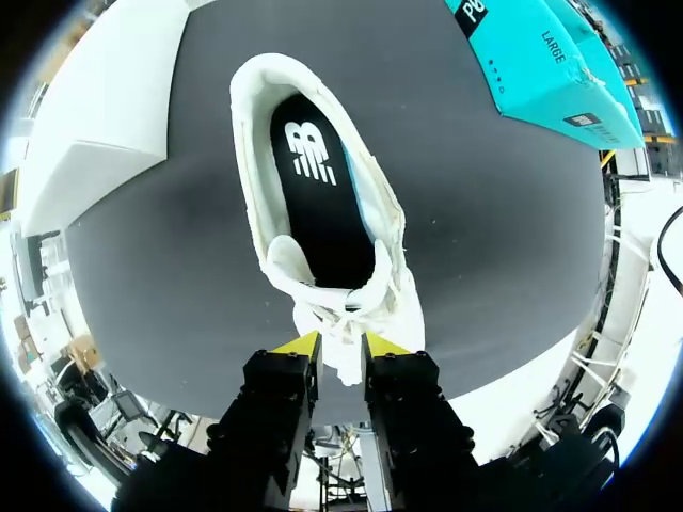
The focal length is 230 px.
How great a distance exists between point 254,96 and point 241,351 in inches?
10.32

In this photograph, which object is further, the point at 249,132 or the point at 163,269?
the point at 163,269

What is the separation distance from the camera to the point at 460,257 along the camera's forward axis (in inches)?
8.94

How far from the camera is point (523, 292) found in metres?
0.24

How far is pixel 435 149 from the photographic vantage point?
20.4cm

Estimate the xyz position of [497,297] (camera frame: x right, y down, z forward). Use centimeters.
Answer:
(20.1, 5.9, 24.0)

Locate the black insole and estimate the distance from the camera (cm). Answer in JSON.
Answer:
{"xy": [320, 203], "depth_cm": 17.7}

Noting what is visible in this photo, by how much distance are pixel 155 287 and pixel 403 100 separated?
37.3cm

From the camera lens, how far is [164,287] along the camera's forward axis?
0.22 metres

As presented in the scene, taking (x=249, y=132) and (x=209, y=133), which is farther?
(x=209, y=133)

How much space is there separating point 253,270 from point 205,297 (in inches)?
2.95

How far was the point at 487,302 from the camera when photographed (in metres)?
0.24

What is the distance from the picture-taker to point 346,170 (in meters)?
0.16

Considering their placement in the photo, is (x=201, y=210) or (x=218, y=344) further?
(x=218, y=344)

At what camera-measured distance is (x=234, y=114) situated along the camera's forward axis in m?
0.10

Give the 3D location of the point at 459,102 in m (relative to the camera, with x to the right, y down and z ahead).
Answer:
(0.134, -0.172, 0.194)

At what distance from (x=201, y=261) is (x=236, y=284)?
0.05 meters

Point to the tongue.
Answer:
(339, 320)

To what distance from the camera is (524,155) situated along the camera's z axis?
0.21 m
